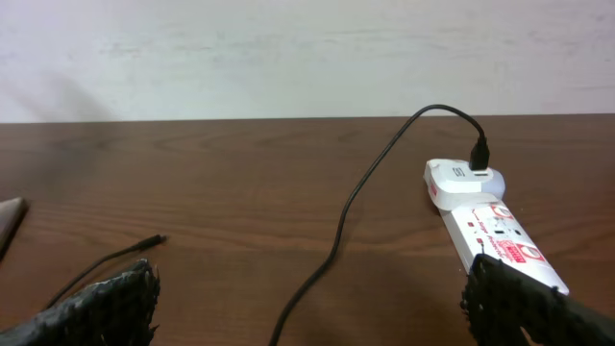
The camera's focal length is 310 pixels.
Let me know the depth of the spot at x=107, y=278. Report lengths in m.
I'd say 0.307 m.
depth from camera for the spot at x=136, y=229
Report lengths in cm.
The depth is 36.6 cm.
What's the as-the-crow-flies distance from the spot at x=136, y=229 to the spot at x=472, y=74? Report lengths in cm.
About 58.6 cm.
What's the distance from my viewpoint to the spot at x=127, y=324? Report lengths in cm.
The spot at x=127, y=324 sits about 7.9 cm away.
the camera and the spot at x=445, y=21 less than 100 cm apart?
Yes.
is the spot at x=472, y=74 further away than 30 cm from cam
Yes.
